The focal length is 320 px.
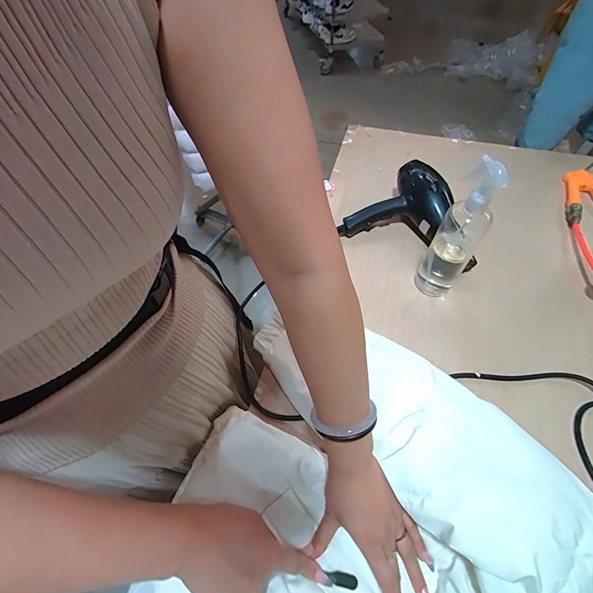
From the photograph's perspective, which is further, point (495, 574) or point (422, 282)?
point (422, 282)

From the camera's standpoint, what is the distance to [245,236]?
0.262m

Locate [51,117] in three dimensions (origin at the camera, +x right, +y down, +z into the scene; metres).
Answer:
(-0.111, -0.081, 0.145)

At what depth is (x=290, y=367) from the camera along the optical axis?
458 mm

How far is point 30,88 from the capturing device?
0.449ft

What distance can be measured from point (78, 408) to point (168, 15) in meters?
0.301

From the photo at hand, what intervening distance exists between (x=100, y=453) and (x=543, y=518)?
44.5 cm

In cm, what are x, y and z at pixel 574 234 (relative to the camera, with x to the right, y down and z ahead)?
(56.4, -12.6, 65.0)

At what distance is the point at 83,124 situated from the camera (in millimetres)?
156

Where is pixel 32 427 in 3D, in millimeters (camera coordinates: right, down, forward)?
(-222, 110, 269)

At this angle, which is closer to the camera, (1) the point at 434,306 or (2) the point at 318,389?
(2) the point at 318,389

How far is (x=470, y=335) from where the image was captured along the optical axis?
0.539m

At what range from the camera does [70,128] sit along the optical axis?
5.99 inches

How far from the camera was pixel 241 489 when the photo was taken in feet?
1.282

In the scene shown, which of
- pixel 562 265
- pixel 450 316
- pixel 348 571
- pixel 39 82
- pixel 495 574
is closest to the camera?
pixel 39 82

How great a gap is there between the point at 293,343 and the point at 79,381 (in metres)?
0.196

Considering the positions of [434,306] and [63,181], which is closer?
[63,181]

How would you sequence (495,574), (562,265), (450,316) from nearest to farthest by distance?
(495,574) < (450,316) < (562,265)

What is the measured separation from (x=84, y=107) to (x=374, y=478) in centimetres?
41.7

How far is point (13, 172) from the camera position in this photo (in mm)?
141

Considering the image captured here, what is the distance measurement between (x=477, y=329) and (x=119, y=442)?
1.779 feet

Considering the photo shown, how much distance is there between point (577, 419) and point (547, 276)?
0.279m

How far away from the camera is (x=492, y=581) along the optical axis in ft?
1.010
